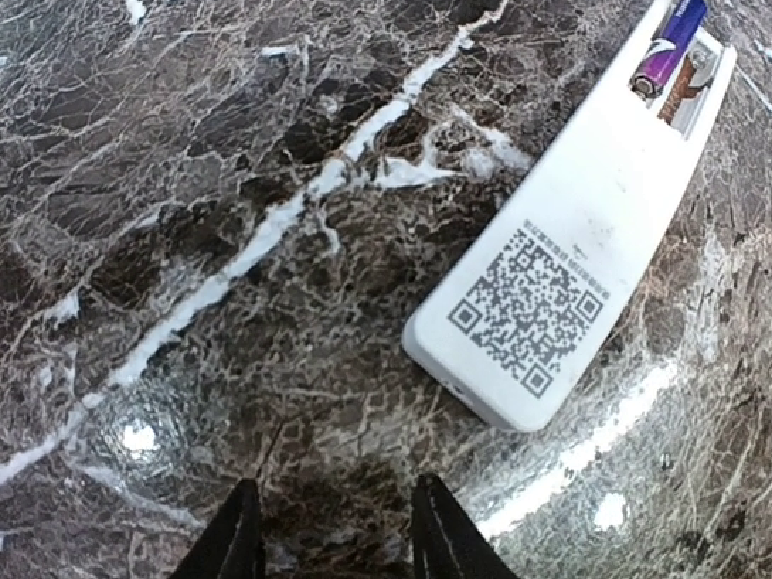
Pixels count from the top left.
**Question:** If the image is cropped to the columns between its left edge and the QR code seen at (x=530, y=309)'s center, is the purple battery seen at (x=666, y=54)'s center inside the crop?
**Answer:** no

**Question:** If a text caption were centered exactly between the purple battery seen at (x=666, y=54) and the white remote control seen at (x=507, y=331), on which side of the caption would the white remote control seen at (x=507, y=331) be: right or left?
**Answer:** left

